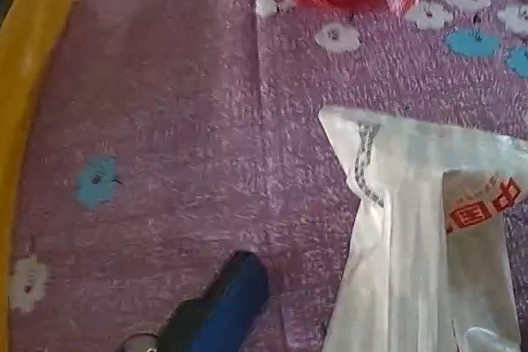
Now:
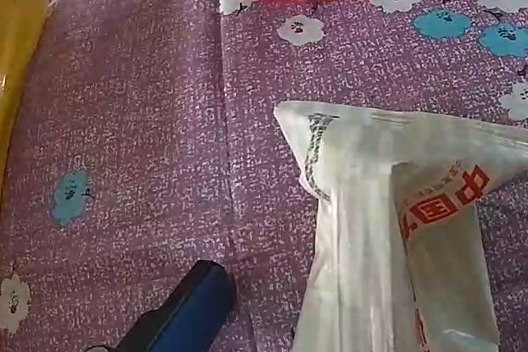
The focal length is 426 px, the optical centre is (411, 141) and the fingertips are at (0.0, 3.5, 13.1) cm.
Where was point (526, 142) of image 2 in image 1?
out of view
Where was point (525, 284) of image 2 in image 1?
out of view
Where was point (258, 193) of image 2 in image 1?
[294, 192]
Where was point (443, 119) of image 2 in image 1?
[479, 134]
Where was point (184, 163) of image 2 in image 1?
[219, 157]
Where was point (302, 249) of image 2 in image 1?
[336, 247]
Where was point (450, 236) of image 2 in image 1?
[479, 242]
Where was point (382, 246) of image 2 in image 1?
[431, 246]
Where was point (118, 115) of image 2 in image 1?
[150, 105]
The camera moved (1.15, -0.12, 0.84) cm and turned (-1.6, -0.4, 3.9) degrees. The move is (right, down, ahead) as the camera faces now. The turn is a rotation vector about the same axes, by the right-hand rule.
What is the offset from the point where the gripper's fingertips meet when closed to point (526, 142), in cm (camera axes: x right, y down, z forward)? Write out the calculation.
In image 1: out of view, so can't triangulate
Estimated depth ≈ 11.3 cm
Right of the camera = (x - centre x) * depth / focal length = (526 - 411) * 11.3 / 426 = 3.1 cm
Down from the camera = (y - centre y) * depth / focal length = (142 - 141) * 11.3 / 426 = 0.0 cm
From the fingertips = (right, down, depth) - fingertips = (3.1, 0.0, 11.3) - (0.0, 3.5, 13.1) = (3.1, -3.5, -1.8) cm
If I closed now, would that point be between the fingertips? no
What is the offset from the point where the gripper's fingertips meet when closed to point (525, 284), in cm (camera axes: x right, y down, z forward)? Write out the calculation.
In image 1: out of view, so can't triangulate
Estimated depth ≈ 11.1 cm
Right of the camera ≈ 3.2 cm
Down from the camera ≈ 4.0 cm
From the fingertips = (right, down, depth) - fingertips = (3.2, 4.0, 11.1) - (0.0, 3.5, 13.1) = (3.2, 0.5, -2.0) cm
If I closed now, would that point be between the fingertips? maybe
